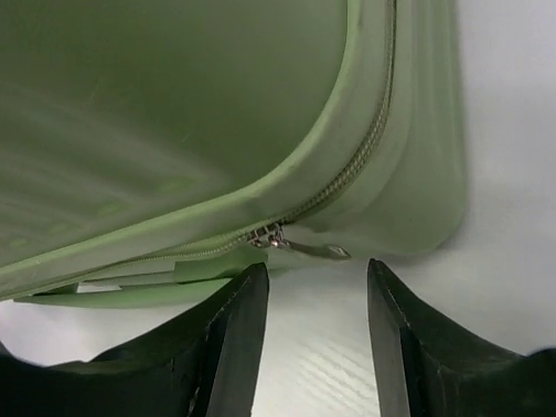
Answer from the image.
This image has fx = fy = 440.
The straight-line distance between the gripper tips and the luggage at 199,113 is 73 millimeters.
